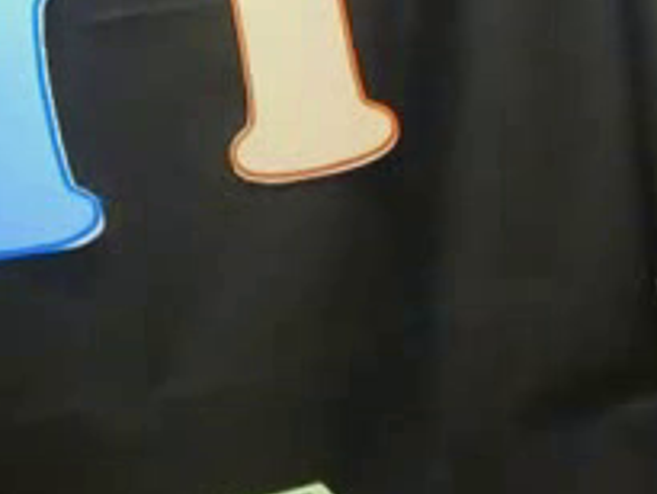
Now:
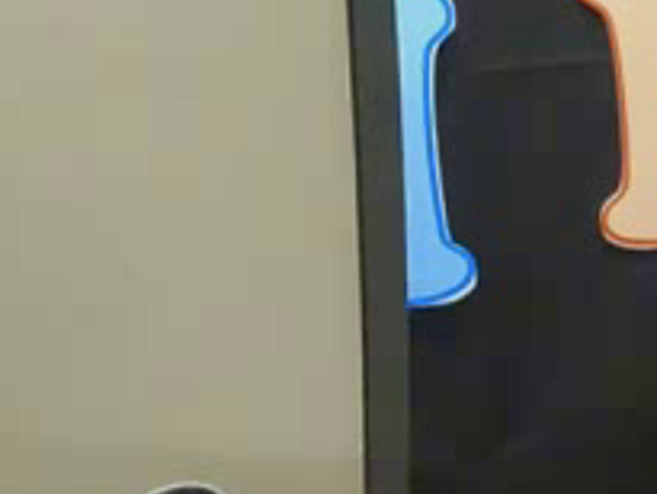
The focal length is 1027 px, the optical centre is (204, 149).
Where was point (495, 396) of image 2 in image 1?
[146, 339]
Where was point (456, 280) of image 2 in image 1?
[83, 225]
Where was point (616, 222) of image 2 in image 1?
[246, 158]
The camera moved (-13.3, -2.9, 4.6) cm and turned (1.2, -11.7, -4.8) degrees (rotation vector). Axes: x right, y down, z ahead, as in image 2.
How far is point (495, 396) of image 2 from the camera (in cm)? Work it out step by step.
Match in image 1: (146, 339)
Lens distortion: too large to triangulate
Estimated depth ≈ 80.5 cm
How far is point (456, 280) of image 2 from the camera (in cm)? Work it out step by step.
Match in image 1: (83, 225)
Lens distortion: too large to triangulate
Estimated depth ≈ 80.0 cm
